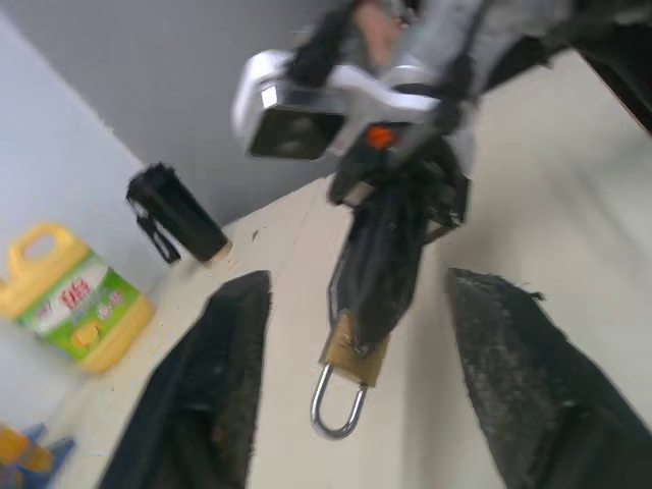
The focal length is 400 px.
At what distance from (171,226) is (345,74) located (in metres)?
0.562

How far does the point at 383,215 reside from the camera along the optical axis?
17.2 cm

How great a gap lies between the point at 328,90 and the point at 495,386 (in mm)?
135

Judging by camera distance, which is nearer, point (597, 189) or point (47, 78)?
point (597, 189)

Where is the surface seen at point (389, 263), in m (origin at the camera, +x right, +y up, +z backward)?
(0.026, -0.006, -0.161)

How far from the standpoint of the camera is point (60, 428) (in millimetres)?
569

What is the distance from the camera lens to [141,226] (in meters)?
0.667

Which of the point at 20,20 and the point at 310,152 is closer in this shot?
the point at 310,152

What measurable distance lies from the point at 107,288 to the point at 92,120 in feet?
1.363

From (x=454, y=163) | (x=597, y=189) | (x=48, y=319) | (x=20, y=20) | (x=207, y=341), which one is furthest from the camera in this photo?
(x=20, y=20)

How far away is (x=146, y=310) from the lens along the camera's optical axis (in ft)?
2.236

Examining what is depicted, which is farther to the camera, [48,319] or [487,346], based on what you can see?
[48,319]

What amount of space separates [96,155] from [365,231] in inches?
32.56

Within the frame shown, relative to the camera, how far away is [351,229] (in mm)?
195

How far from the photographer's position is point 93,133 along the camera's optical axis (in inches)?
32.67

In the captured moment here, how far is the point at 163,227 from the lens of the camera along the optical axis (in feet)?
2.190

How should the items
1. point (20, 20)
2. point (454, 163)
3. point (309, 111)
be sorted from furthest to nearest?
point (20, 20), point (454, 163), point (309, 111)

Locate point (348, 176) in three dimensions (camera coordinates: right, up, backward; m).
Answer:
(0.011, 0.033, -0.187)

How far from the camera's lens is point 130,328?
650 millimetres

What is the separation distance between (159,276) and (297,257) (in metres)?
0.458

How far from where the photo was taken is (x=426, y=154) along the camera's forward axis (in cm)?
17.9

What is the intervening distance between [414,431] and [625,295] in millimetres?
135

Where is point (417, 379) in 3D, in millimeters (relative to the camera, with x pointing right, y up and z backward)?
(57, -82, -250)
